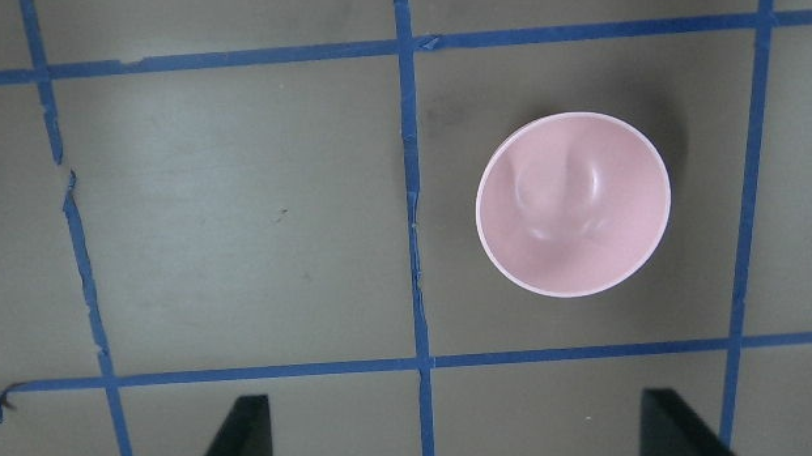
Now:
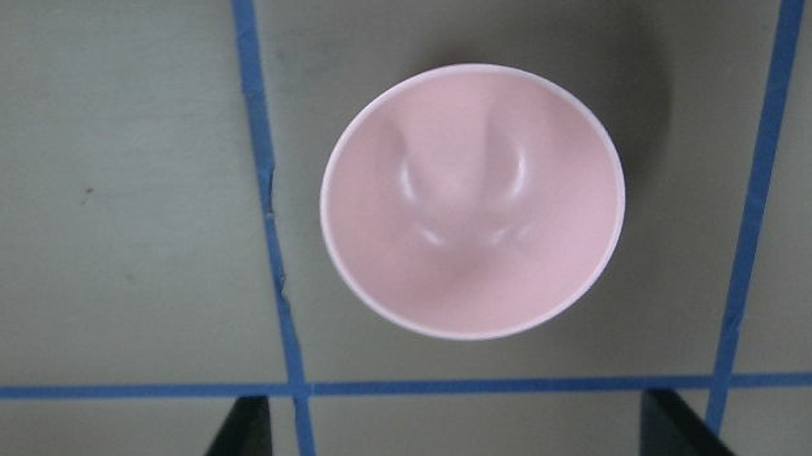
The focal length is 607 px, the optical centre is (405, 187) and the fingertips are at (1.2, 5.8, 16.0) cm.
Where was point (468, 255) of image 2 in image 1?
[557, 245]
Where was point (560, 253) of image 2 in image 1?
[625, 238]
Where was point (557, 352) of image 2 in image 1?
[618, 323]
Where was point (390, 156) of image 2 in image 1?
[506, 178]
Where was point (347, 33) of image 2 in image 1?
[475, 98]
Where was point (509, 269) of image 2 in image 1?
[588, 253]
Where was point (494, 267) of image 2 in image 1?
[577, 252]
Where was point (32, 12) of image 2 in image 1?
[263, 87]
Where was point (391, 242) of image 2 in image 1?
[507, 237]
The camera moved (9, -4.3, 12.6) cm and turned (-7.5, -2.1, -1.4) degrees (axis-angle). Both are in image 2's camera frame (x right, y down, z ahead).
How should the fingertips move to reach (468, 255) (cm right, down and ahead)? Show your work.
In image 1: (557, 245)
Lens distortion: small
With the camera's turn undone = (557, 245) rotated by (7.5, 2.1, 1.4) degrees = (580, 170)
Disparity in x = 580 - 468 = 112 px
Pixels from centre = 580 - 405 = 175 px
Depth = (focal length * move right - pixels from centre * move ahead) / disparity = (607 * 9 - 175 * 12.6) / 112 = (5463 - 2205) / 112 = 3258 / 112 = 29.1 cm
Right of the camera = (x - centre x) * depth / focal length = (468 - 405) * 29.1 / 607 = 3.0 cm
Down from the camera = (y - centre y) * depth / focal length = (255 - 187) * 29.1 / 607 = 3.3 cm
From the fingertips = (right, down, depth) - fingertips = (3.0, 3.3, 29.1) - (1.2, 5.8, 16.0) = (1.8, -2.5, 13.1) cm
Would closing now pinch that exact spot? no
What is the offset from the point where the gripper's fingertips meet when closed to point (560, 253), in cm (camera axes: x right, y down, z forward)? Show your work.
In image 1: (625, 238)
Lens distortion: small
With the camera's turn undone = (625, 238) rotated by (7.5, 2.1, 1.4) degrees = (649, 164)
Disparity in x = 649 - 560 = 89 px
Pixels from centre = 649 - 405 = 244 px
Depth = (focal length * move right - pixels from centre * move ahead) / disparity = (607 * 9 - 244 * 12.6) / 89 = (5463 - 3074.4) / 89 = 2388.6 / 89 = 26.8 cm
Right of the camera = (x - centre x) * depth / focal length = (560 - 405) * 26.8 / 607 = 6.8 cm
Down from the camera = (y - centre y) * depth / focal length = (253 - 187) * 26.8 / 607 = 2.9 cm
From the fingertips = (right, down, depth) - fingertips = (6.8, 2.9, 26.8) - (1.2, 5.8, 16.0) = (5.6, -2.9, 10.8) cm
Would closing now pinch that exact spot? no
